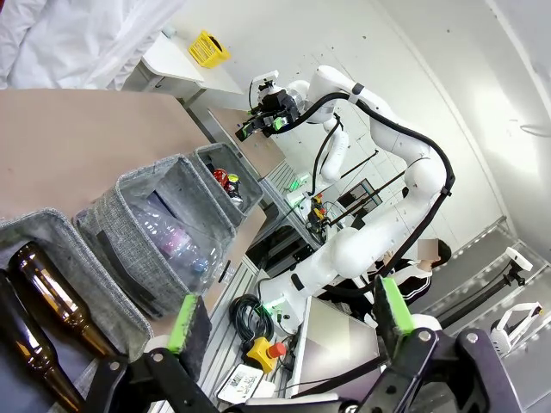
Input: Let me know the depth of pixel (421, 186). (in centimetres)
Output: 74.9 cm
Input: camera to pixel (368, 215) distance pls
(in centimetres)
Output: 301.6 cm
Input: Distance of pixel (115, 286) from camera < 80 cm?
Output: yep
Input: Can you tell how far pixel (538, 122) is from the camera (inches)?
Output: 66.8 in
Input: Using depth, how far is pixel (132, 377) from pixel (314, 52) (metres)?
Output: 3.282 m
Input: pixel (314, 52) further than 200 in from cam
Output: nope
